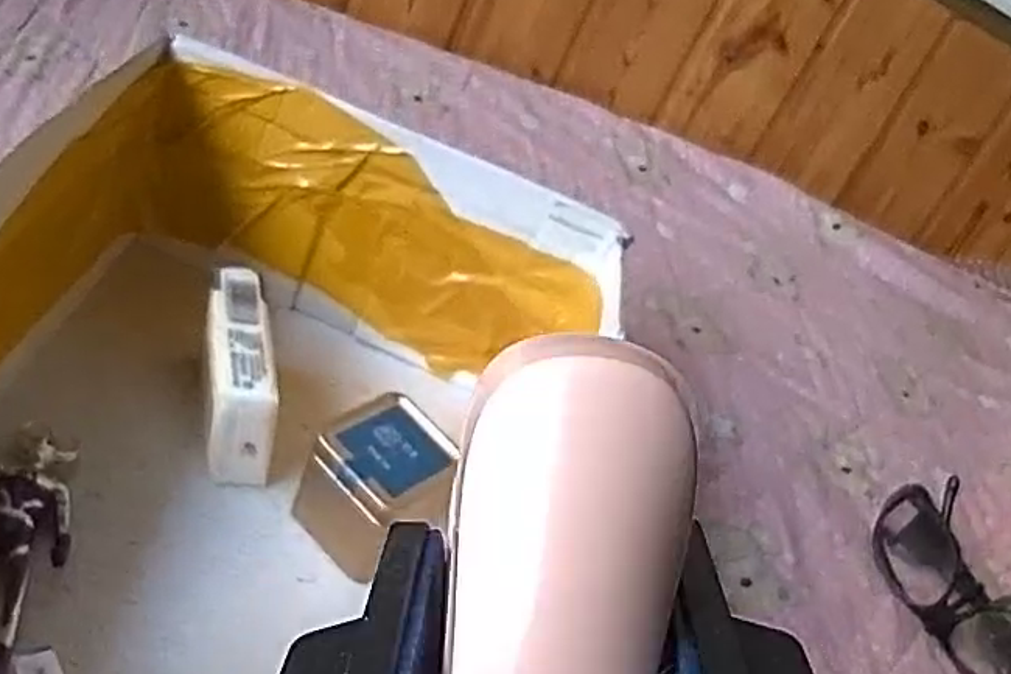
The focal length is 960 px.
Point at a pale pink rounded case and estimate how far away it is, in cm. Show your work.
Pixel: (570, 517)
Edge pixels: (450, 579), (667, 619)
Apparent size = sqrt((667 - 450)^2 + (619 - 579)^2) = 221 px
Physical size: about 2.2 cm
Distance from the camera = focal length * physical size / apparent size = 960 * 2.2 / 221 = 9.6 cm
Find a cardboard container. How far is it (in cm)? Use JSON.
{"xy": [52, 299], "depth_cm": 38.2}
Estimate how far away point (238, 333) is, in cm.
37.0
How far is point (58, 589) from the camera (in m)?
0.310
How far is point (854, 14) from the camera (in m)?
0.728
